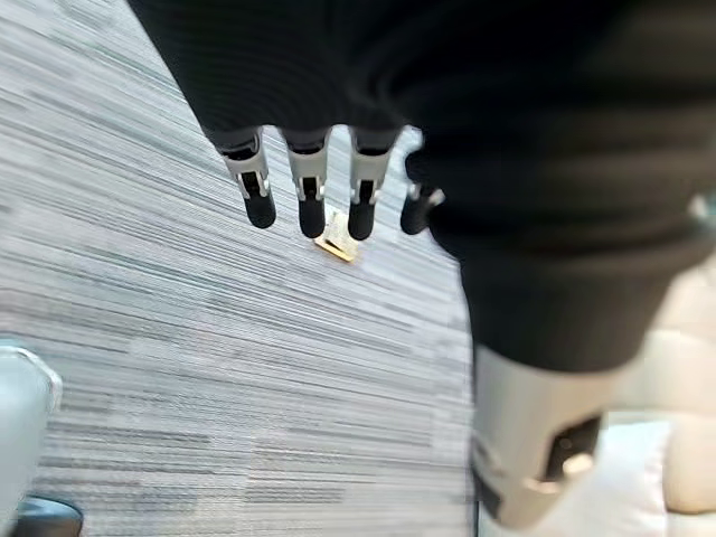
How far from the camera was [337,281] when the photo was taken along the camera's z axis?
2.546 feet

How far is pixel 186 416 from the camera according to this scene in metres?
0.580

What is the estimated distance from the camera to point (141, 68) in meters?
0.612

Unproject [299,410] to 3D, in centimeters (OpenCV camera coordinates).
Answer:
(-12.9, 23.5, 68.7)

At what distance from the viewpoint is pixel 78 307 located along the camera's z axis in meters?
0.522

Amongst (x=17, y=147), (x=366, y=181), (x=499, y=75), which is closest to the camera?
(x=499, y=75)

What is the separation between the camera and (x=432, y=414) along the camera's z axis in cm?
86.6

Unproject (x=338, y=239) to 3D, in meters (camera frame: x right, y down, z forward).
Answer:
(-0.060, -0.112, 0.786)

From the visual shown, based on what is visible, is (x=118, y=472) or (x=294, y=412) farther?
(x=294, y=412)

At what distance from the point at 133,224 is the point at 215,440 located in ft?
1.259

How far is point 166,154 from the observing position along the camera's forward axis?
2.020 feet

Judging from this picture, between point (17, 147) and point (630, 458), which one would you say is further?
point (630, 458)

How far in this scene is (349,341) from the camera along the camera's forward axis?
771 millimetres

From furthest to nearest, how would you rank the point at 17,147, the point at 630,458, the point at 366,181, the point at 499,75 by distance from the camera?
the point at 630,458 > the point at 17,147 > the point at 366,181 > the point at 499,75

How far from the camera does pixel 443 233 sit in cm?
6.2

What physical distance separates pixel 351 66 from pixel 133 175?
66.3 cm

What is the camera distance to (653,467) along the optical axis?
73.2cm

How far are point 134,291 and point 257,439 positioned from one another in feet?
1.076

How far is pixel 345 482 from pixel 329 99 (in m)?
0.774

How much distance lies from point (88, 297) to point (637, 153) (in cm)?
66.3

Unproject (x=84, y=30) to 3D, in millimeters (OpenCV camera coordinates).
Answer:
(-463, -428, 571)

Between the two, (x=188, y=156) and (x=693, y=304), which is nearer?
(x=188, y=156)

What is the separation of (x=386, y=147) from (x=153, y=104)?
671mm
